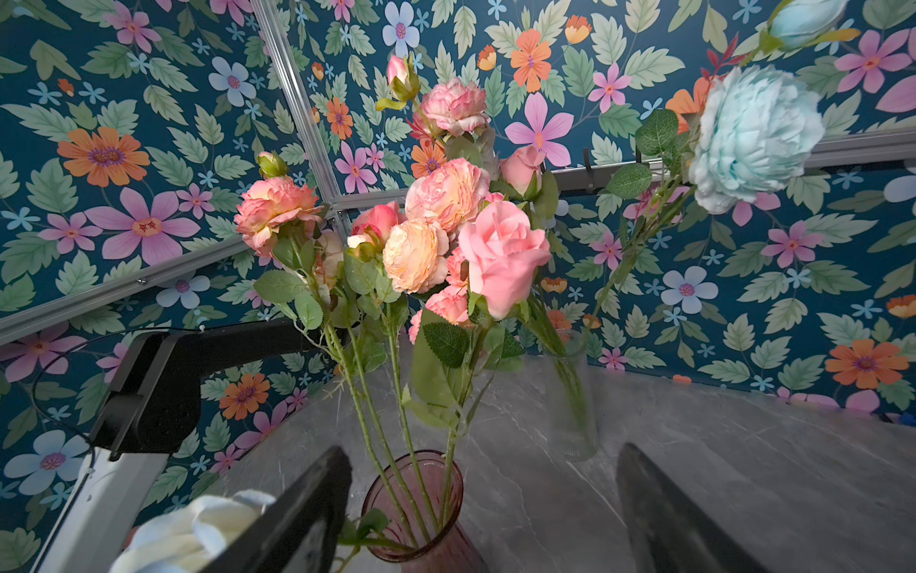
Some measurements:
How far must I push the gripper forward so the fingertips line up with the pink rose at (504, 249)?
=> Around 10 cm to go.
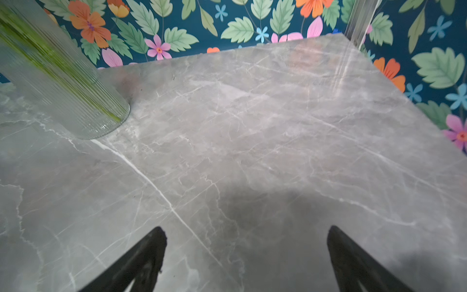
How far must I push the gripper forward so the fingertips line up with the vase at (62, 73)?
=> Around 15 cm to go.
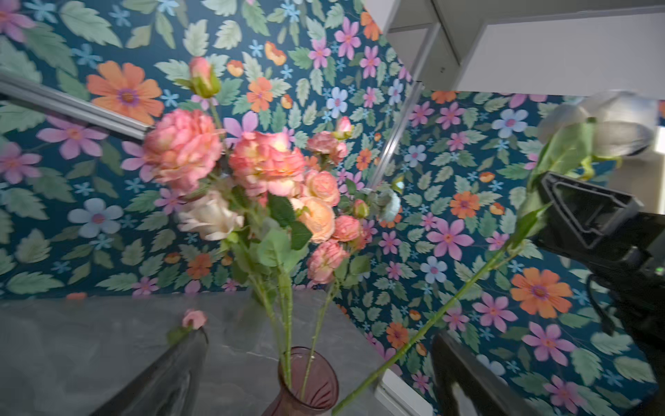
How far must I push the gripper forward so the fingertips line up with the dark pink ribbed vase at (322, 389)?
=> Around 14 cm to go.
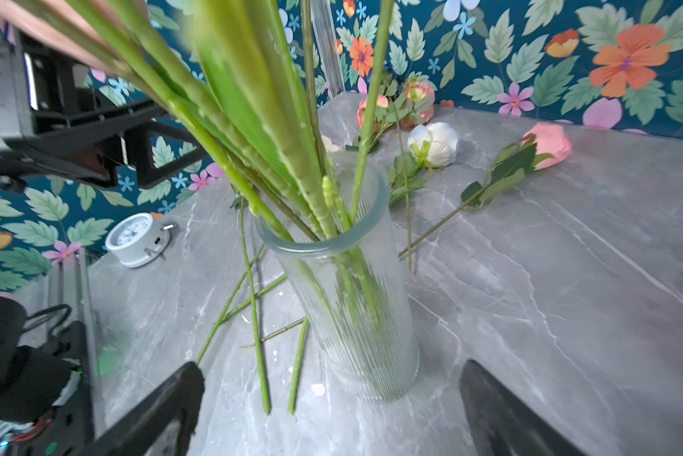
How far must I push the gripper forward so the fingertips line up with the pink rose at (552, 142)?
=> Around 28 cm to go.
